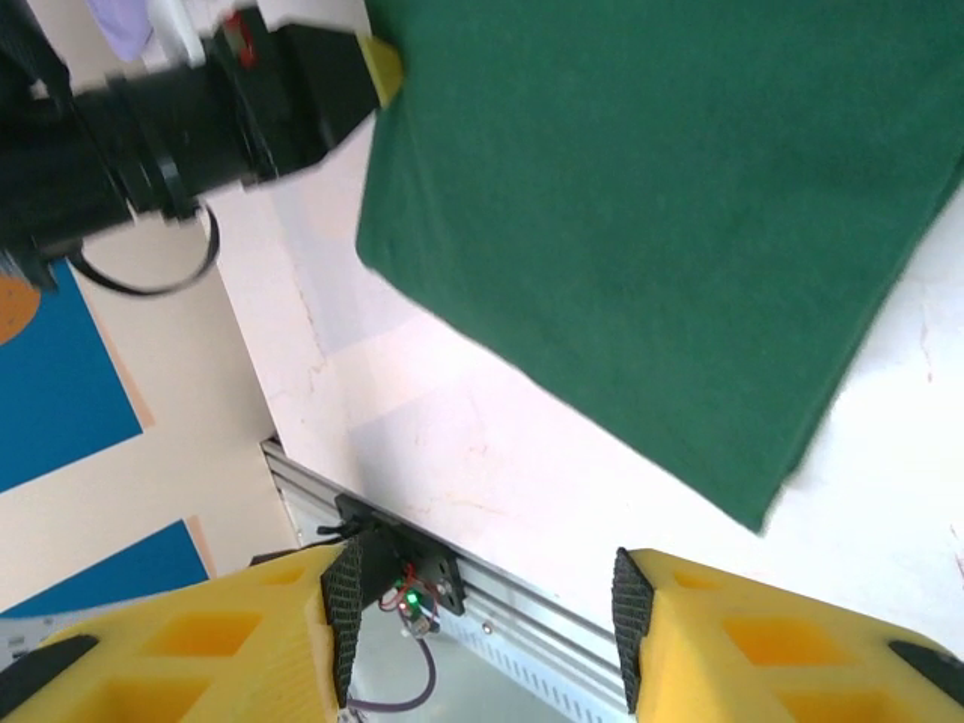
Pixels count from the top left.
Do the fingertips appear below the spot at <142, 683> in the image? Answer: No.
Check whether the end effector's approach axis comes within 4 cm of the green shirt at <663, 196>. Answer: No
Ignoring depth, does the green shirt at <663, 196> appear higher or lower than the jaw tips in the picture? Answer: Higher.
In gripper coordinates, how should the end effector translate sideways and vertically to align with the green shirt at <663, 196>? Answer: 0.069 m to the right, then 0.026 m up.
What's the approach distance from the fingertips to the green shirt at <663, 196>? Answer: Roughly 0.166 m.
